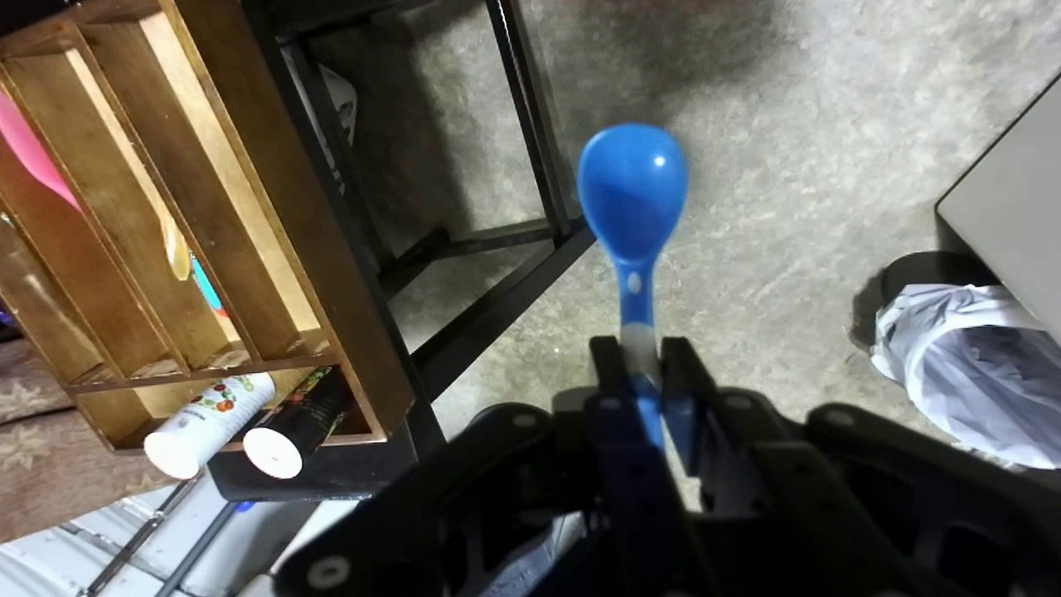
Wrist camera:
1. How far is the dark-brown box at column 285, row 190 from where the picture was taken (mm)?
383 millimetres
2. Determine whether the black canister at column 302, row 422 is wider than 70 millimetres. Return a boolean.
false
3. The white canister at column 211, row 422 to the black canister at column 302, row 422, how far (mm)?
93 millimetres
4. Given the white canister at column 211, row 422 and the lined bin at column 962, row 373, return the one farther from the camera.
the lined bin
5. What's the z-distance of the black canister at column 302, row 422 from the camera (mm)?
409 millimetres
